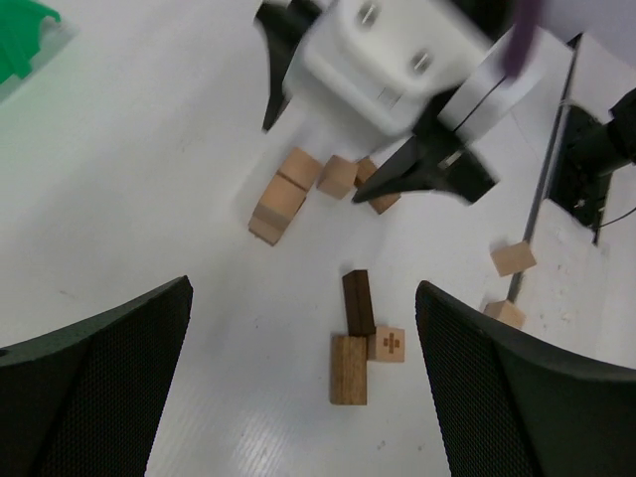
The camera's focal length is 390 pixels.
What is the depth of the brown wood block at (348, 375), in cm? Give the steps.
Actual size ≈ 5.9 cm
Opposite edges: (348, 336), (348, 404)
Size in the image = 404 - 336 = 68 px
Distance from the camera = focal length * actual size / size in the image = 390 * 5.9 / 68 = 33.8 cm
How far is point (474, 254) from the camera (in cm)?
45.3
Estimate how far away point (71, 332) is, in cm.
9.2
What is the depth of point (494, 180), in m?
0.179
